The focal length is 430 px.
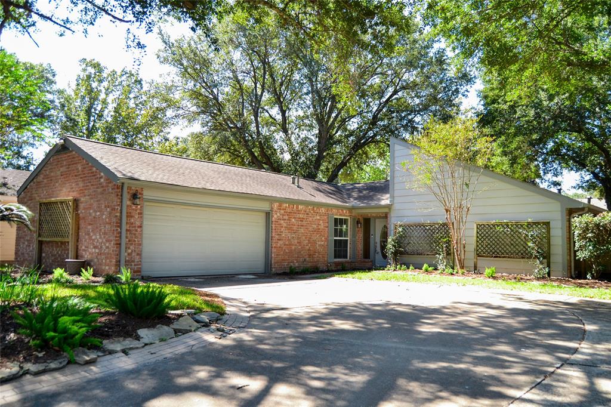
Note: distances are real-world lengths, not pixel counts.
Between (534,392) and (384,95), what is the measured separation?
79.6 feet

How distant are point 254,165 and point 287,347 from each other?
2510cm

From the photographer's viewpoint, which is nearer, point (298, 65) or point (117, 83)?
point (298, 65)

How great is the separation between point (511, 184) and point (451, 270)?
11.3ft

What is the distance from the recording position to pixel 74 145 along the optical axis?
11.9 meters

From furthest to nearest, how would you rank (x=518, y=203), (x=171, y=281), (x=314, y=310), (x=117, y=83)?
(x=117, y=83) > (x=518, y=203) > (x=171, y=281) > (x=314, y=310)

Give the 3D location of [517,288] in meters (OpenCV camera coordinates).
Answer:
(5.41, 2.17, 10.85)

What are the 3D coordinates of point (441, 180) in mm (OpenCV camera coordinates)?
(4925, -830, 15359)

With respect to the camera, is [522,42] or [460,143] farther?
[460,143]

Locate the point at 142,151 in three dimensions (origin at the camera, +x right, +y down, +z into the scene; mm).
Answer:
(-5459, -1753, 14273)

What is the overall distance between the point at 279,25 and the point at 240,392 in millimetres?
9808

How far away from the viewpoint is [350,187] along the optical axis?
21109 mm

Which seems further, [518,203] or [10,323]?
[518,203]

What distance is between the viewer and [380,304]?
27.0 feet

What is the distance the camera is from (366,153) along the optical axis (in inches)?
1172

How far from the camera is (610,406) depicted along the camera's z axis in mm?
3375

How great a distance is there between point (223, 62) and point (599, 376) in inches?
1007

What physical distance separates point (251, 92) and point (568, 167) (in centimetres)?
1993

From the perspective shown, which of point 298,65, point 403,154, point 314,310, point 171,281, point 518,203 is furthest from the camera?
point 298,65

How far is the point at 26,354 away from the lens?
3965mm

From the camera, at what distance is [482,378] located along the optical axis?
4020mm

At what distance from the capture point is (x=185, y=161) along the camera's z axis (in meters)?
14.8

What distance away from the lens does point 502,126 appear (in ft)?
72.4
